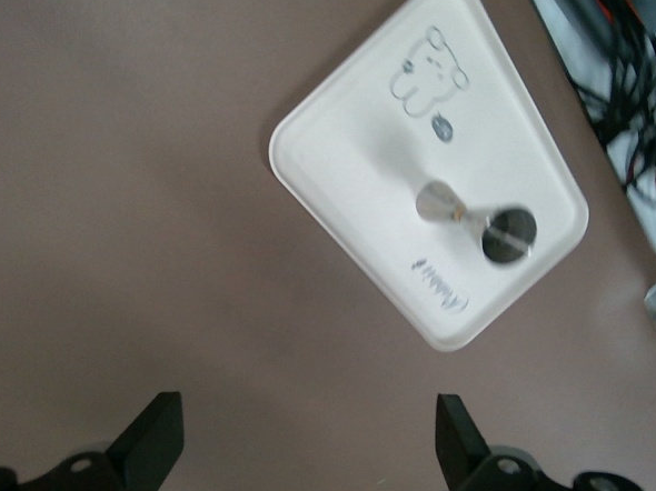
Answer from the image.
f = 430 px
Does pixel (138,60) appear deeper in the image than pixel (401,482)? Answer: no
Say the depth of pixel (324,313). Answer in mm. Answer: about 426 millimeters
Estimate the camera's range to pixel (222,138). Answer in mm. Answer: about 351 millimeters
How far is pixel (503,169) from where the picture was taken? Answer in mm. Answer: about 426 millimeters
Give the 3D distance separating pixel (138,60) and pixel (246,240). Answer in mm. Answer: about 160 millimeters
